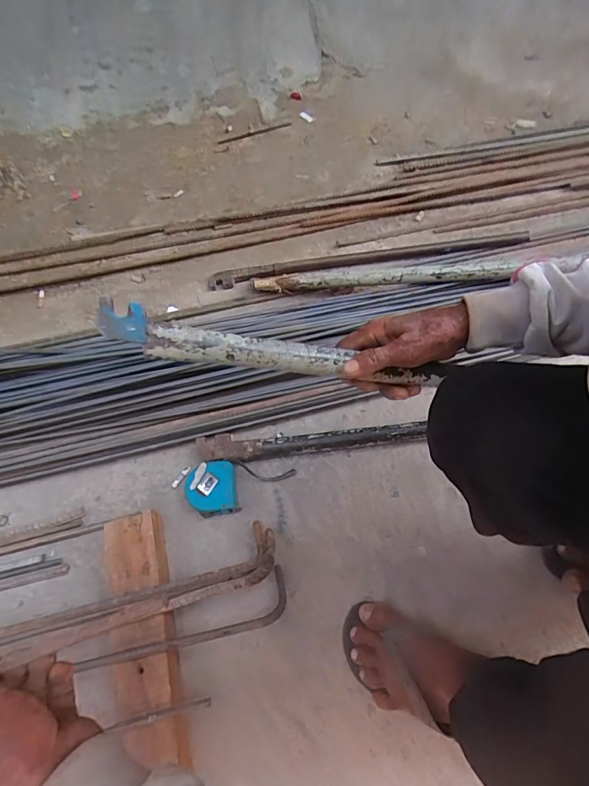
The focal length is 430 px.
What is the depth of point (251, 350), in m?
0.414
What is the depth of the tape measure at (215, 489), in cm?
67.1
